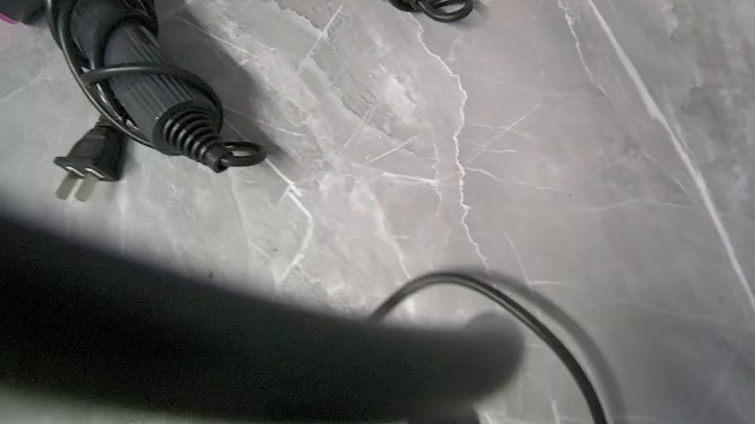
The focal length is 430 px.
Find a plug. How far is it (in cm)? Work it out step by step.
Position in the image: (92, 162)
Edge pixels: (73, 147), (104, 181)
Size in the image = √((104 − 73)² + (181 − 147)²) = 46 px
Physical size ≈ 2.5 cm
Distance = focal length × physical size / size in the image = 430 × 2.5 / 46 = 23.4 cm
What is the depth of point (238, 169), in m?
0.240
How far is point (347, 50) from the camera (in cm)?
26.2
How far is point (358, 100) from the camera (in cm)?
24.8
